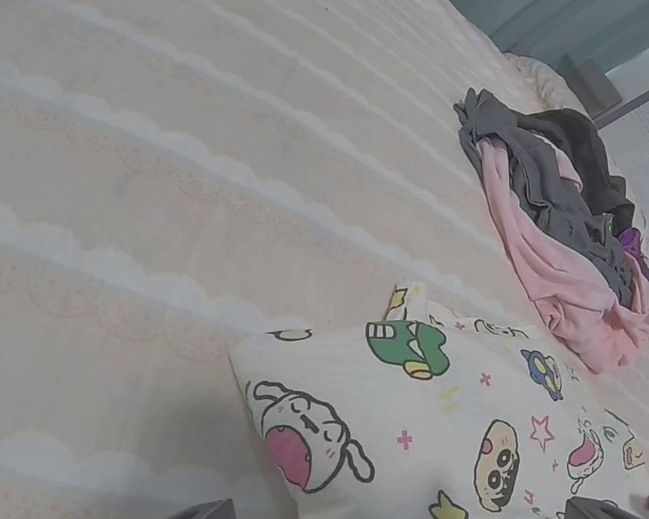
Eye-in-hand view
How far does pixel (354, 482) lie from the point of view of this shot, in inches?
4.4
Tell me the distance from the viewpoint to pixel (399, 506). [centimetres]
10.8
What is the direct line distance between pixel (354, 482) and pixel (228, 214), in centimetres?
13.7
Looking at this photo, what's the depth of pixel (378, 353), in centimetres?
15.4
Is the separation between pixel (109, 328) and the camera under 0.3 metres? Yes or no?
Yes.
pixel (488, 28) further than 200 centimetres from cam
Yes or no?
No.
